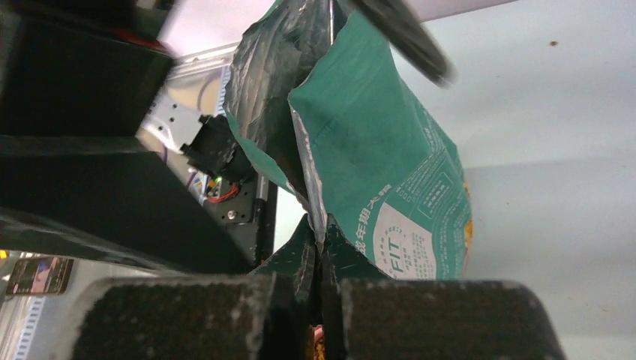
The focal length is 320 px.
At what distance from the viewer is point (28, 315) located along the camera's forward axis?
63.6 centimetres

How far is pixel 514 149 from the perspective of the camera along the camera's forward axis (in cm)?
45.3

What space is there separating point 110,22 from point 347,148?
0.320 feet

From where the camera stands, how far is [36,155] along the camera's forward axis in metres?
0.097

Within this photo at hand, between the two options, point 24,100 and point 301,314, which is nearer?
point 301,314

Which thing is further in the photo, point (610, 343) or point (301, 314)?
point (610, 343)

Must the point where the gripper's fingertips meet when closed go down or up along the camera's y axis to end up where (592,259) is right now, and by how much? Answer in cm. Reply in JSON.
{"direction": "down", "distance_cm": 7.6}

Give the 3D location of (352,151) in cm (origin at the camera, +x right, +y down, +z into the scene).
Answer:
(1.5, -1.4, 14.6)

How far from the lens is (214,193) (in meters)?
0.578

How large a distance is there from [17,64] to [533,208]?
0.495 metres

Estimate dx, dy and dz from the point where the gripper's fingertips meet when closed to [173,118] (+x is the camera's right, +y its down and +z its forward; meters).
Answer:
(-0.198, -0.102, 0.283)

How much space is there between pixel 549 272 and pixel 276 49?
428 millimetres

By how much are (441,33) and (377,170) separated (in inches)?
19.88

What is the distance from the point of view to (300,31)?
0.425 feet

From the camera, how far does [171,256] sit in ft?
0.334

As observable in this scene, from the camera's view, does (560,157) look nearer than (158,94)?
No

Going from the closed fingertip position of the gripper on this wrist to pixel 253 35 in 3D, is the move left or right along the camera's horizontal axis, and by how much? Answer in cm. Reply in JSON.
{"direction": "left", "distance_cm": 2.7}

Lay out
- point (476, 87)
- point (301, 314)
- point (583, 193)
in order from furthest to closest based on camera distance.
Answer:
point (476, 87) > point (583, 193) > point (301, 314)

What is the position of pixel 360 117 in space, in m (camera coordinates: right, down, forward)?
(0.018, -0.029, 0.144)

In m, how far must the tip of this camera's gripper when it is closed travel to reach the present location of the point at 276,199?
0.412

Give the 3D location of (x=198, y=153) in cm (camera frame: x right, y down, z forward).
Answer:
(-17.3, -4.0, 45.6)

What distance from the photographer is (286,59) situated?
0.128 metres

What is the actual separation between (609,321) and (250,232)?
0.480 metres

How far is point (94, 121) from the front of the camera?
11.5 cm

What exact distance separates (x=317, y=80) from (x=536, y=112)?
0.463 meters

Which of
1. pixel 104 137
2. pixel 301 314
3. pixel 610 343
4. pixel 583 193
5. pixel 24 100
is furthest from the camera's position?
pixel 583 193

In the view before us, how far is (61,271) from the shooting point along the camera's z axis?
63.5cm
